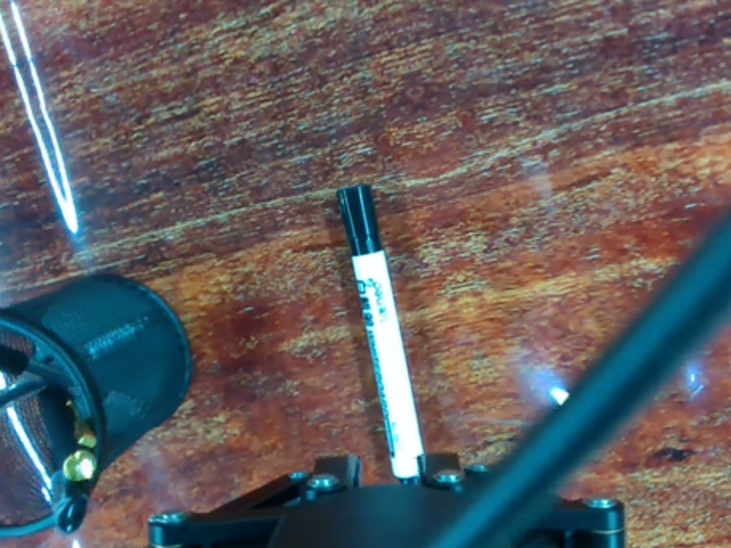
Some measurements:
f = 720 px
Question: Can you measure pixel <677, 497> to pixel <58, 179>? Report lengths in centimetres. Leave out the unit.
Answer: 34

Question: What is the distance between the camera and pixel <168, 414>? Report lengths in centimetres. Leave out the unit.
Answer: 37

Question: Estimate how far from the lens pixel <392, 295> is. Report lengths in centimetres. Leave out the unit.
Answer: 33

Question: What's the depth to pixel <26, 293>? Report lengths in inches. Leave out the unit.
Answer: 15

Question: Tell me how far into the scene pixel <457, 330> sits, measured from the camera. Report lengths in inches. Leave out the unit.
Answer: 13

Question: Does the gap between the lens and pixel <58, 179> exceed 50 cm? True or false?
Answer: false

